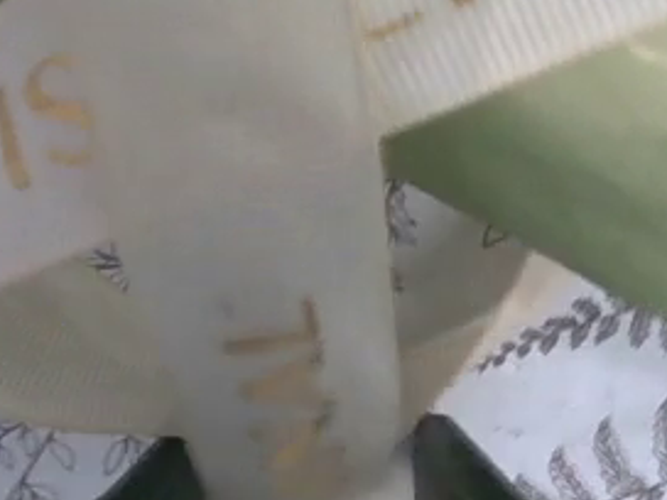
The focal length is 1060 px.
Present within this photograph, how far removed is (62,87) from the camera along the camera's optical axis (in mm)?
90

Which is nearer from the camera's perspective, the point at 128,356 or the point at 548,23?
the point at 548,23

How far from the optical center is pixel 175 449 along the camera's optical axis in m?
0.12

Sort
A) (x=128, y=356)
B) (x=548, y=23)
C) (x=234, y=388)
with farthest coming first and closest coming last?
(x=128, y=356) → (x=234, y=388) → (x=548, y=23)

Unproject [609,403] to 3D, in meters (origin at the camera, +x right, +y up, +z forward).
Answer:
(0.039, -0.022, 0.148)

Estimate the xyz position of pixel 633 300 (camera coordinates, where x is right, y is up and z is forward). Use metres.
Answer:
(0.029, -0.005, 0.102)

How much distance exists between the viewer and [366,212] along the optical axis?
9.0 cm

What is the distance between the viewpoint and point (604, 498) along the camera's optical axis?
154mm

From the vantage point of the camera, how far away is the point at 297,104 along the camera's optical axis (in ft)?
0.27

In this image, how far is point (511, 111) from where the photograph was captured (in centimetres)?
8.7

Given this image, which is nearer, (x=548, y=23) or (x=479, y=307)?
(x=548, y=23)

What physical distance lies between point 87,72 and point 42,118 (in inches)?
0.50

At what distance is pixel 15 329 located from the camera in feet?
0.43

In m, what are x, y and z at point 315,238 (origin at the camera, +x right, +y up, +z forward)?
(-0.002, 0.001, 0.092)

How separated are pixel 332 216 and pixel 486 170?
0.01 metres

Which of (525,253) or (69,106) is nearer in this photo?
(69,106)

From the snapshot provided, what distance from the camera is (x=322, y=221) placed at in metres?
0.09

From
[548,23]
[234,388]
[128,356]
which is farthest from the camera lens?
[128,356]

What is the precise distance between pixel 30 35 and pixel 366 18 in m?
0.03

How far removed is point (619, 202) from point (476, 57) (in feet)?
0.07

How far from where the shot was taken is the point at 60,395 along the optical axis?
0.14 metres
